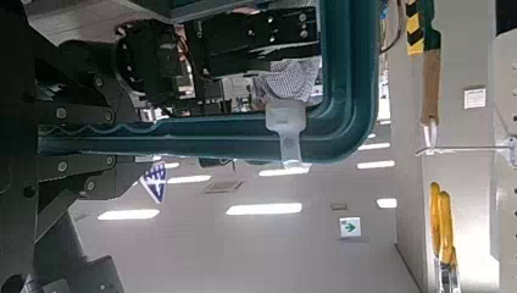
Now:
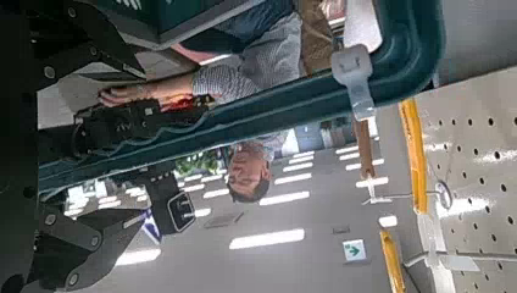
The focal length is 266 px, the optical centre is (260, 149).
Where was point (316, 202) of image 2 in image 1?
[316, 178]
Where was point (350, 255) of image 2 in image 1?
[345, 231]
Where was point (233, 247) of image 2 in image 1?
[230, 213]
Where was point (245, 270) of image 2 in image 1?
[241, 236]
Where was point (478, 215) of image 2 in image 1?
out of view
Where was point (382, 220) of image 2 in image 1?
[380, 201]
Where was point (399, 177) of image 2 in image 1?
[406, 159]
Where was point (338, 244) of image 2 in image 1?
[334, 220]
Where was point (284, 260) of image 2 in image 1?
[280, 230]
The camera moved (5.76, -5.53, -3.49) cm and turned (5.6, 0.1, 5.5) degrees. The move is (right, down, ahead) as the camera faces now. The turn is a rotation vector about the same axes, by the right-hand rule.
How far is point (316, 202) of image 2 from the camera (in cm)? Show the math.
In image 1: (316, 178)
Lens distortion: small
Without the rotation = (316, 178) rotated by (-5.6, -0.1, -5.5) degrees = (320, 199)
Parallax in x = 320 - 316 = 4 px, too small to triangulate
Depth ≈ 411.8 cm
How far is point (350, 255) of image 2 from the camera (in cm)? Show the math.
In image 1: (345, 231)
Lens distortion: small
Without the rotation = (345, 231) rotated by (-5.6, -0.1, -5.5) degrees = (356, 251)
Parallax in x = 356 - 350 = 6 px, too small to triangulate
Depth ≈ 308.5 cm
